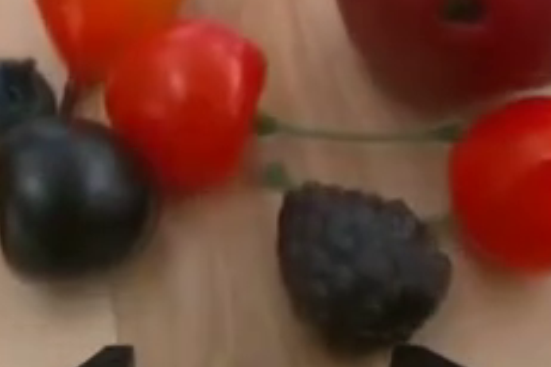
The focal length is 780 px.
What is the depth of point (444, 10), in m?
0.109
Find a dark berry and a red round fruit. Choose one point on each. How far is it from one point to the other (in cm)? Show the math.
Dark berry: pixel (356, 246), depth ≈ 10.7 cm
Red round fruit: pixel (542, 177), depth ≈ 11.0 cm
Difference across the image ≈ 2.9 cm
Depth difference = 11.0 − 10.7 = 0.3 cm
Total distance = √(difference across the image² + depth difference²) = √(2.9² + 0.3²) = 2.9 cm
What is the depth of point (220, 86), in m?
0.118
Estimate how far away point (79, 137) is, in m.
0.113
